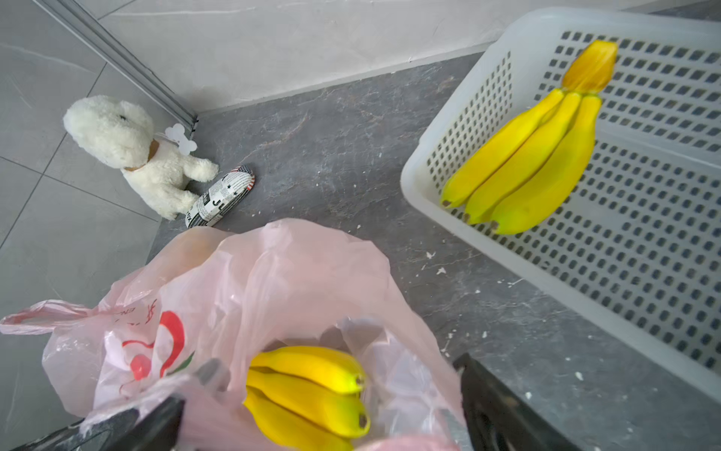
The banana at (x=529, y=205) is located 22.0 centimeters from the end effector's fingertips.
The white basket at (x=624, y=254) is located 34.2 centimeters from the end effector's fingertips.
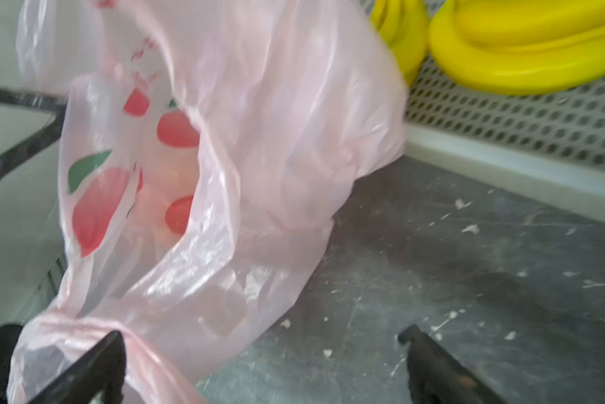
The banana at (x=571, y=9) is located 30.1 centimeters from the end effector's fingertips.
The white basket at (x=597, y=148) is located 31.0 centimeters from the end effector's fingertips.
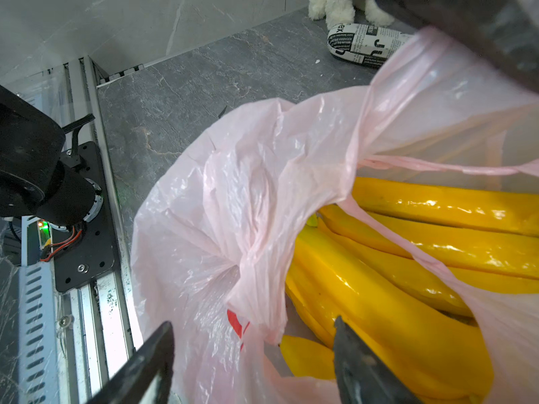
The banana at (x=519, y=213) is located 18.3 centimeters from the end effector's fingertips.
